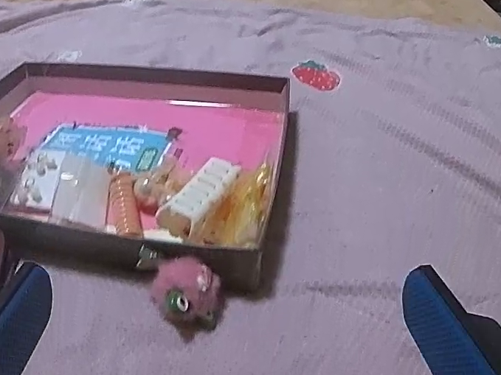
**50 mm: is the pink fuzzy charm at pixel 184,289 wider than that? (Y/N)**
N

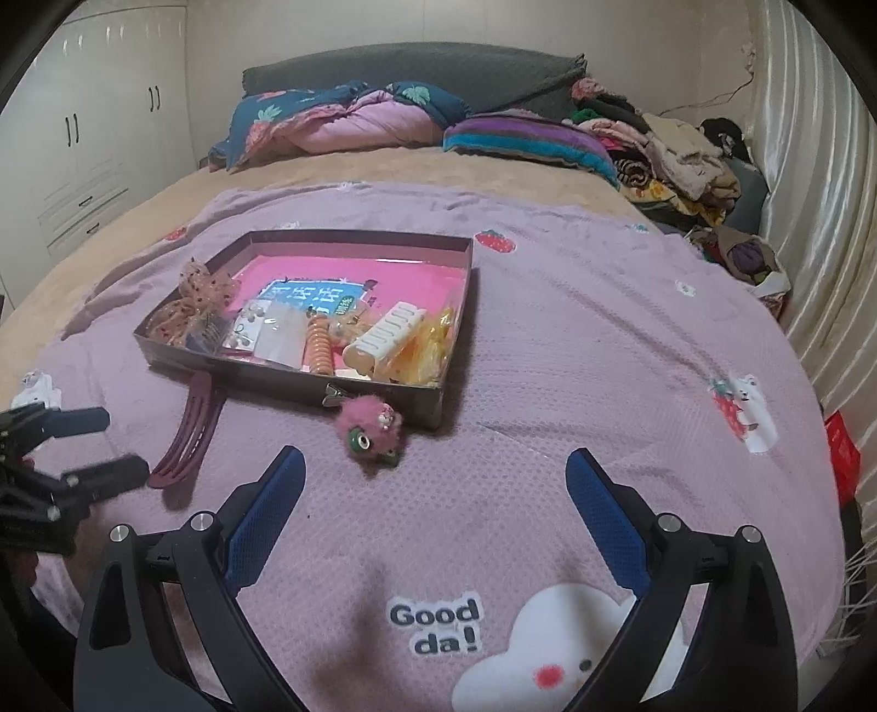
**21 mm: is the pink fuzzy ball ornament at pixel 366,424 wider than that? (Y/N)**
Y

